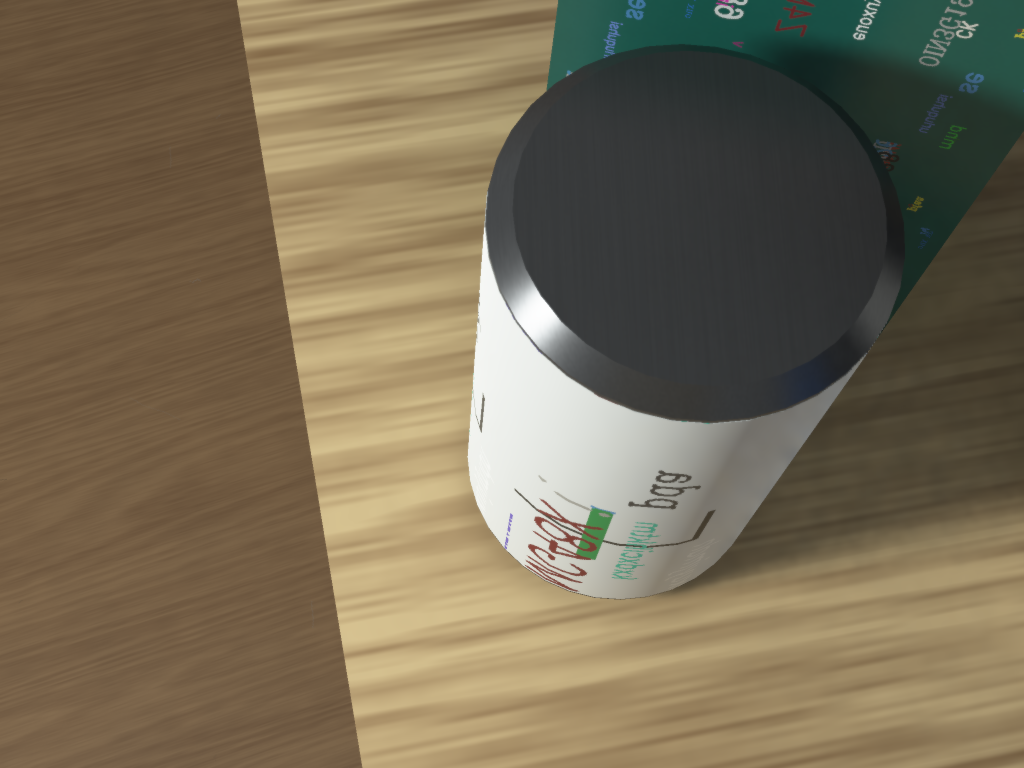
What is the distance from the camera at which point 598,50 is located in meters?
0.272

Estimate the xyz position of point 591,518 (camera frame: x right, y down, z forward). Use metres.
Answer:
(0.015, 0.025, 0.275)

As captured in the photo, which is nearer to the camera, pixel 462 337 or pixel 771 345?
pixel 771 345

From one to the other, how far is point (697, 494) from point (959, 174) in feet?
0.273

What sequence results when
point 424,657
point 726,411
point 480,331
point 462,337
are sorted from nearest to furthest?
1. point 726,411
2. point 480,331
3. point 424,657
4. point 462,337

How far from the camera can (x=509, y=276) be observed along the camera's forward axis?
22.6 centimetres

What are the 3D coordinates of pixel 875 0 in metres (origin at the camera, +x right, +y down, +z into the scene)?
(0.059, -0.062, 0.242)

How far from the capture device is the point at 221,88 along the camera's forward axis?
1155 millimetres

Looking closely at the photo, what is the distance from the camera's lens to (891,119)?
27.1cm

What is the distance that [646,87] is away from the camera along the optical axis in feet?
0.776

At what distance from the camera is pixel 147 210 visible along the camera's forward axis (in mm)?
1113

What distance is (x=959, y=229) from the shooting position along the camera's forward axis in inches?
14.54

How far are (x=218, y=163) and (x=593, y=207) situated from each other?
943mm

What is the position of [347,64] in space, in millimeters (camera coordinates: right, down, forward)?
(-42, -81, 378)

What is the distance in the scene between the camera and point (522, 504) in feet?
0.957

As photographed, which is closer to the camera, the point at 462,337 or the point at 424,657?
the point at 424,657

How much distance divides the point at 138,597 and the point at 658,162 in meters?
0.841

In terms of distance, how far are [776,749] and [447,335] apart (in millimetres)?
120

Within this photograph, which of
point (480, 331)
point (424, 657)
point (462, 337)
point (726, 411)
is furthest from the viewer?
point (462, 337)

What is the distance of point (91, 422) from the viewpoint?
104.9cm

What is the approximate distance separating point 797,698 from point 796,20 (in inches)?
5.90

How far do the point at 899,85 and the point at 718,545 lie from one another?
9.9cm

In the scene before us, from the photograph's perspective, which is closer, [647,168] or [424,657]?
[647,168]
